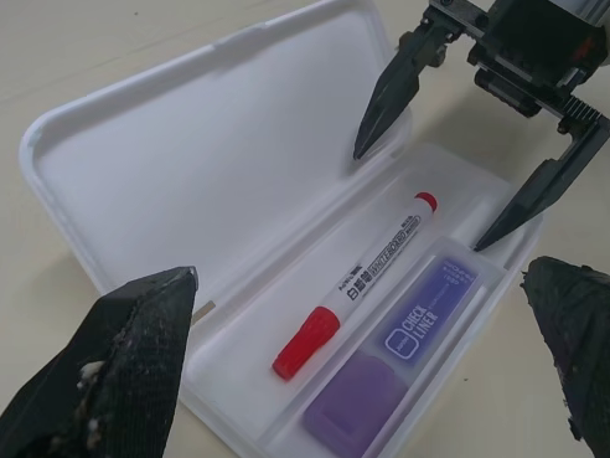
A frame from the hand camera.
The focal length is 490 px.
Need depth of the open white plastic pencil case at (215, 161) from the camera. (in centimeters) 20.4
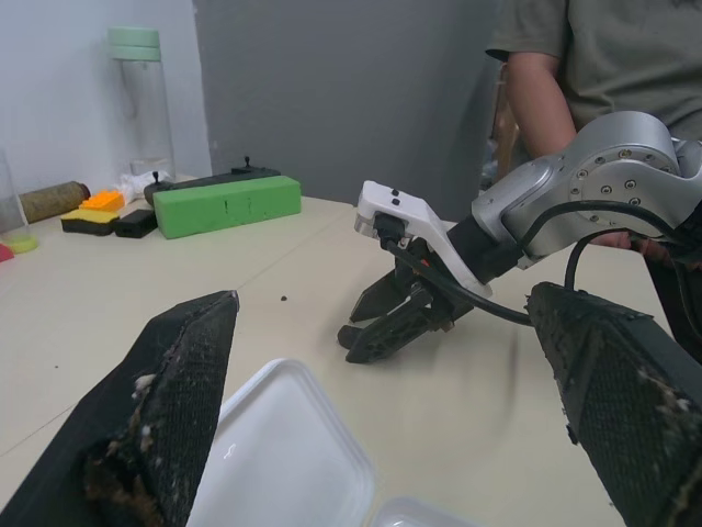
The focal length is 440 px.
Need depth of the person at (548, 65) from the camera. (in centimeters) 71.4
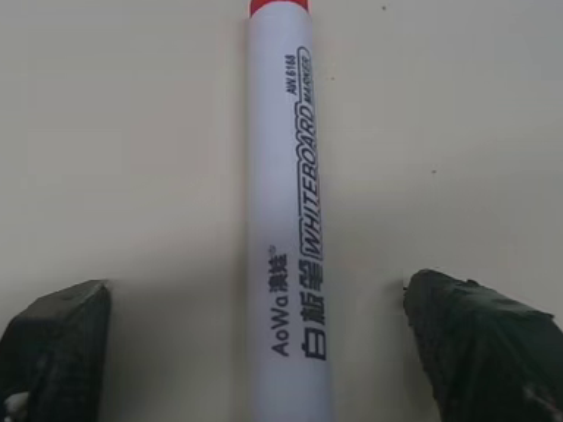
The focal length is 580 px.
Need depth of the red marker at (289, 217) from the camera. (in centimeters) 10.2
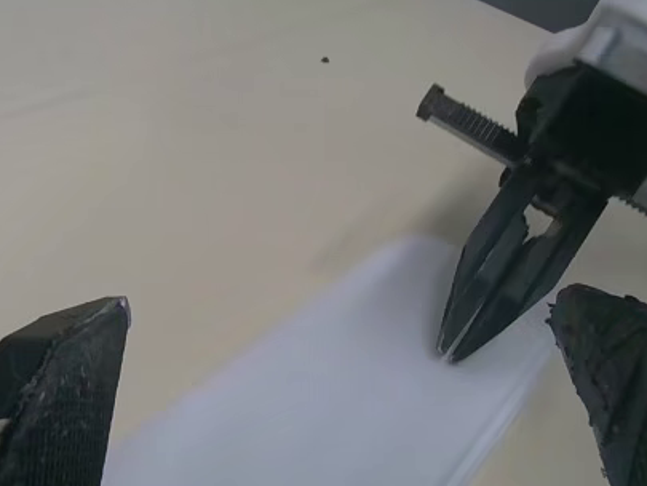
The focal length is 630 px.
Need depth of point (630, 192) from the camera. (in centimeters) 21.0
